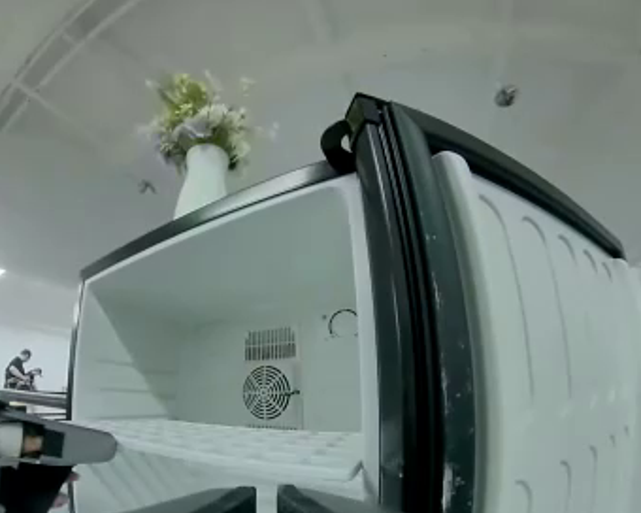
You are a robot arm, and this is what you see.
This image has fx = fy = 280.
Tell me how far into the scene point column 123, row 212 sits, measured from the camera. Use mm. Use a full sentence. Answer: Point column 123, row 212 appears at a camera distance of 2884 mm.
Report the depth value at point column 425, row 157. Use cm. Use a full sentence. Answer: The camera is separated from point column 425, row 157 by 16.4 cm.
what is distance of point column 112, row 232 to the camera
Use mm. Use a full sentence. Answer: The estimated depth of point column 112, row 232 from the camera is 2904 mm.
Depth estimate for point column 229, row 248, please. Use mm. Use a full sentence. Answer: The range from the camera to point column 229, row 248 is 276 mm.
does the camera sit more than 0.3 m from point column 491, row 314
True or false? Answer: false
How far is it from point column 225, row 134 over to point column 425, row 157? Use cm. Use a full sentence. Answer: A straight line from point column 225, row 134 to point column 425, row 157 would be 42.2 cm long.
